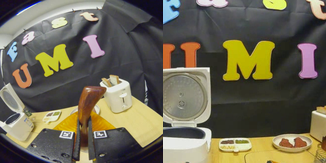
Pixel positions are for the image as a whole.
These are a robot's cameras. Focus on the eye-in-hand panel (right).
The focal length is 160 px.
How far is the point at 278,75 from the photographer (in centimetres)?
102.2

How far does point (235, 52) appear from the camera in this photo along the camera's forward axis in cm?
95.2

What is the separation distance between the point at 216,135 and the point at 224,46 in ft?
2.077

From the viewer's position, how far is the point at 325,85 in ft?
3.278

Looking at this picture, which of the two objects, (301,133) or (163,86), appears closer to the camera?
(163,86)

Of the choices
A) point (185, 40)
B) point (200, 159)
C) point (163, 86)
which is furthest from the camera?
point (185, 40)

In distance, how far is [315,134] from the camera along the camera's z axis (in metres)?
0.706

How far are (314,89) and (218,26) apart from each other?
0.789m

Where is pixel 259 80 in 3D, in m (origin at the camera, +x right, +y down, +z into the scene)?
(0.095, -0.012, 1.003)

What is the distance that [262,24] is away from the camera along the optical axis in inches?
38.13

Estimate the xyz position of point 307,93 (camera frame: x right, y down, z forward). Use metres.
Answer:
(0.438, 0.088, 1.027)

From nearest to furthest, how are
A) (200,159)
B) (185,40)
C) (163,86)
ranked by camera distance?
(200,159)
(163,86)
(185,40)

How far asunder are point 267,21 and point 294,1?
325 millimetres

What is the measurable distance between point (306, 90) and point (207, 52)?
70.8 cm

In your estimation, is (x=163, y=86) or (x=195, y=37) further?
(x=195, y=37)

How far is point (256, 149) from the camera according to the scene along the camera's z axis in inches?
24.96

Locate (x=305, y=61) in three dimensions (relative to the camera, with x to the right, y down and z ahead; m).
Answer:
(0.414, -0.159, 1.016)

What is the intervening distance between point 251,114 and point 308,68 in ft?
1.730

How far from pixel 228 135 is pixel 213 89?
1.130 feet

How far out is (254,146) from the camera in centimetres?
67.2

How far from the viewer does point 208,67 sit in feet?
3.050

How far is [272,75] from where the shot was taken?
101.5 centimetres
